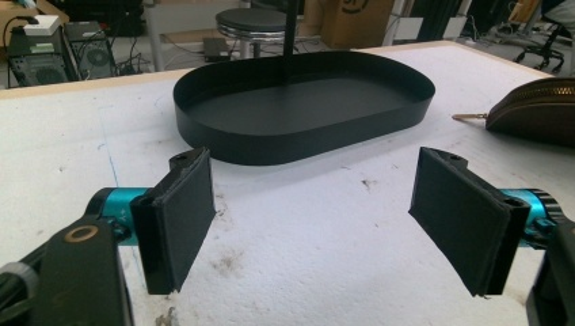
What depth does the camera see the tray at (305, 132) at? A rough figure will do.
Answer:
About 235 mm.
I want the one farther from the camera, the pouch at (536, 118) or pixel (99, 16).
Answer:
Pixel (99, 16).
I'd like to know how much farther pixel (19, 29) is than pixel (216, 132) from where the camera is. A rough figure will do.
Answer:
About 978 mm.
Range to pixel (166, 204)? A rough figure will do.
Answer:
About 71 mm.
Which one is closer up, pixel (229, 101) or pixel (240, 14)?
Answer:
Pixel (229, 101).
What distance separates the pouch at (536, 118) from the tray at (305, 132)? A rough figure will do.
Answer:
About 237 mm.
How far is pixel (478, 200) from me, looking through this camera? A rough figure will do.
Answer:
About 75 mm.
